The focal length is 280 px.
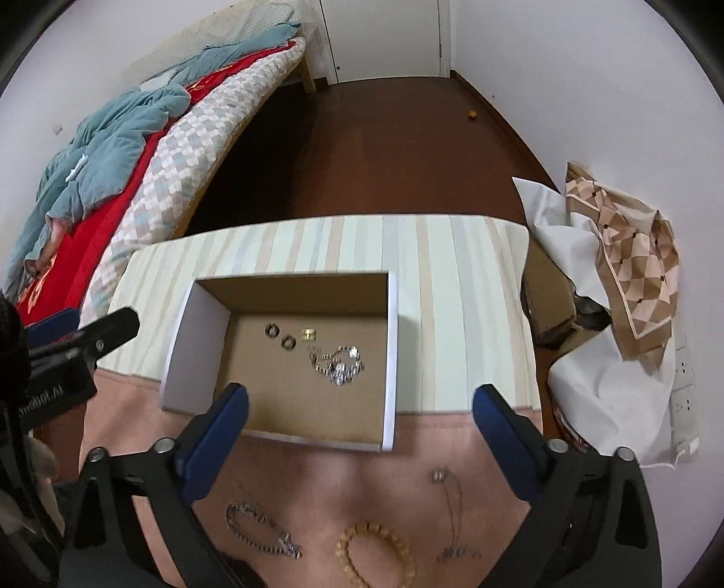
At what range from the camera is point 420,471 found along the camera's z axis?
19.5 centimetres

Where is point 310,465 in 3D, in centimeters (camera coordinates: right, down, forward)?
(-4.2, 13.4, 20.8)

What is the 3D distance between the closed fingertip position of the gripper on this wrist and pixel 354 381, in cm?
11.0

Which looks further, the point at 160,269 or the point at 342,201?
the point at 342,201

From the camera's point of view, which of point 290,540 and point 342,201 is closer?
point 290,540

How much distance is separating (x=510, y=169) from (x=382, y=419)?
1.209 meters

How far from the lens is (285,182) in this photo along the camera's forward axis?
3.555 feet

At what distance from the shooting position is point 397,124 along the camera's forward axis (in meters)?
1.210

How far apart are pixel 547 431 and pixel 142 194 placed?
3.590 feet

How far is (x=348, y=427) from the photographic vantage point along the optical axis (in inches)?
8.64

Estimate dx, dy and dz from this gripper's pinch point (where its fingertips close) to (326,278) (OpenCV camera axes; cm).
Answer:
(-2.6, -5.8, 8.1)

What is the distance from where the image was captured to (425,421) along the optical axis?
0.214 m

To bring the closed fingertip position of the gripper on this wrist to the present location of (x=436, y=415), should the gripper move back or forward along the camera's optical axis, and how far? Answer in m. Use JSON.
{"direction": "forward", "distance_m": 0.085}

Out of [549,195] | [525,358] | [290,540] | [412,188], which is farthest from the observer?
[412,188]

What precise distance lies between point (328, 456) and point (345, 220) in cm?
25.2

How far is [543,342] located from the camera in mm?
611

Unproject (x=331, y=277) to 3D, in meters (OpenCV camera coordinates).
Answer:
(-0.022, -0.023, 0.208)

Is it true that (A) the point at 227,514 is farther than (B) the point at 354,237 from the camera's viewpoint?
No

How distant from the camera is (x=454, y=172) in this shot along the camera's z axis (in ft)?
3.260

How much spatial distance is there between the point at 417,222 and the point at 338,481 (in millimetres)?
277

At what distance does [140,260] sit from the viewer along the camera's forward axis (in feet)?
1.172

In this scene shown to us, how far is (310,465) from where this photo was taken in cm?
20.8

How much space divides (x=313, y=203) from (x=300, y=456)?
0.949 metres

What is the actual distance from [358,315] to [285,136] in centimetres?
145.5

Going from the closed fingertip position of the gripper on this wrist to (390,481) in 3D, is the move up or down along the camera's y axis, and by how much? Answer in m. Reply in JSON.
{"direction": "down", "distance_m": 0.105}

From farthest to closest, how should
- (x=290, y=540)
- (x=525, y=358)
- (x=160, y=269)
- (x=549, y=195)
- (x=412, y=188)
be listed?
1. (x=412, y=188)
2. (x=549, y=195)
3. (x=160, y=269)
4. (x=525, y=358)
5. (x=290, y=540)

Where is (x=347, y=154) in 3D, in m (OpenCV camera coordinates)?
(-0.055, -0.690, 1.121)
